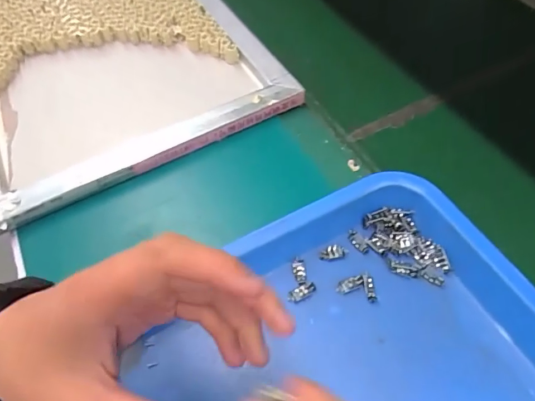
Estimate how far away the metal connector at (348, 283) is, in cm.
35.7
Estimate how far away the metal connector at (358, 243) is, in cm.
38.4
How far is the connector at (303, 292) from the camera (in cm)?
35.6
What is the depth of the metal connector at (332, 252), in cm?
37.6
